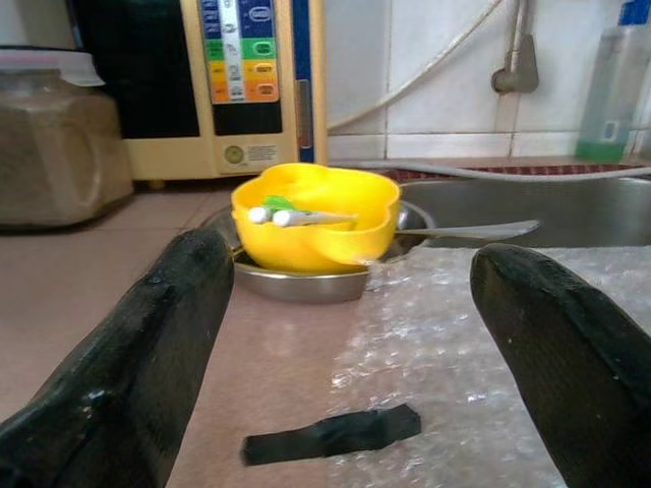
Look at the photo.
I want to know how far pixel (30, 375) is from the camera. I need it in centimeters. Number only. 19.5
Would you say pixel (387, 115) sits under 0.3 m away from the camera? No
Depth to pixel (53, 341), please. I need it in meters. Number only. 0.219
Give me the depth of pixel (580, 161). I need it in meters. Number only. 0.588
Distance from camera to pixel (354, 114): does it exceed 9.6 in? Yes
